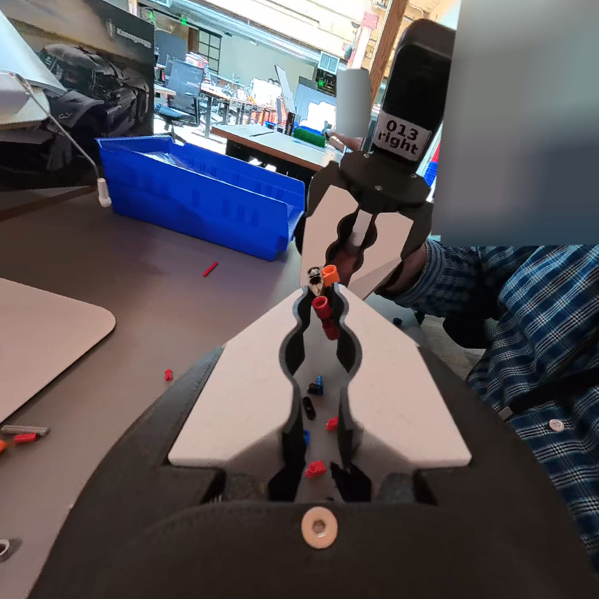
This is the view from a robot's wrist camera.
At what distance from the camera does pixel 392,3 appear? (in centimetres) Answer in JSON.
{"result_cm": 320.0}
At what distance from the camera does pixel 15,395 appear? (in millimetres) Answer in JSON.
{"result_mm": 218}
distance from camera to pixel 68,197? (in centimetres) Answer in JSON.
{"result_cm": 51.7}
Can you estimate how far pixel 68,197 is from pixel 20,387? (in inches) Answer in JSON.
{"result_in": 15.8}
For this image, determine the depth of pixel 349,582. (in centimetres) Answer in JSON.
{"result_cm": 4.0}
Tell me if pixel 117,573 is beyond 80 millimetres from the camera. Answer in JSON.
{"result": false}
